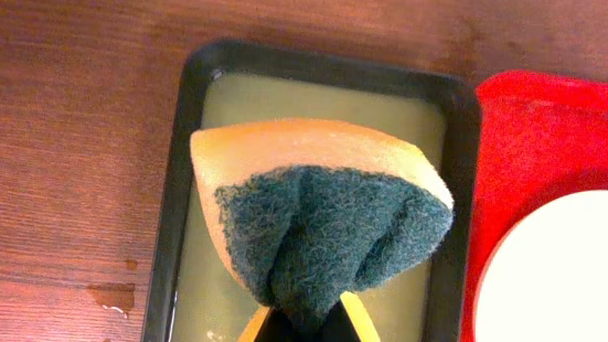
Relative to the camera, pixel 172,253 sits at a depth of 22.9 centimetres.
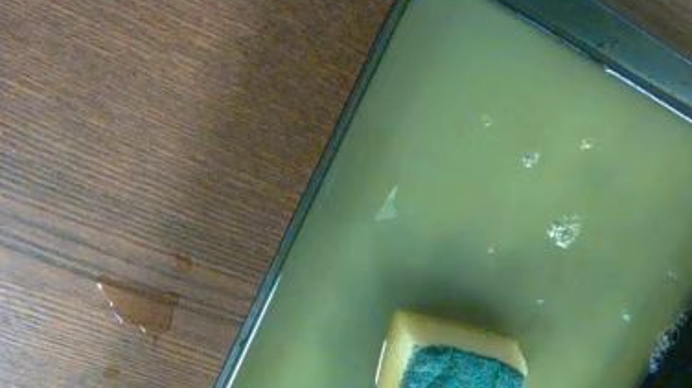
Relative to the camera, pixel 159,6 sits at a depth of 22.2 centimetres.
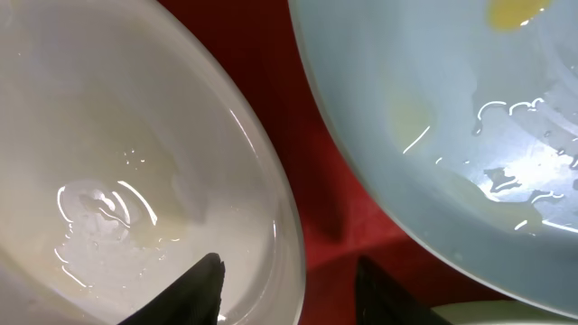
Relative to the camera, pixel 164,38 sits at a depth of 8.7 centimetres.
